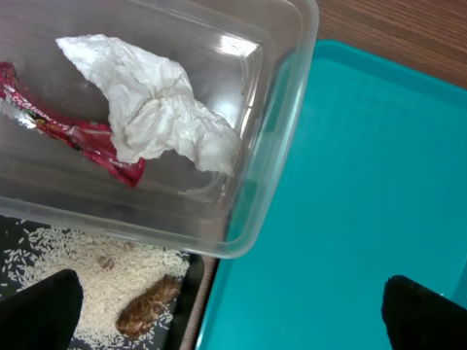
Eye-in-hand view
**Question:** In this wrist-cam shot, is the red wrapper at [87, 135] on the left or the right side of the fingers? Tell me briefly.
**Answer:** Pretty sure it's left.

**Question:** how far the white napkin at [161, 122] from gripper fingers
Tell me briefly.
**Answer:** It measures 197 millimeters.

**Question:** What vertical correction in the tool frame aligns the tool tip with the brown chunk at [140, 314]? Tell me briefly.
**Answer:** Offset is 179 millimeters down.

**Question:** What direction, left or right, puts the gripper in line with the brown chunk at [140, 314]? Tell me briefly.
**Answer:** From what I can see, left.

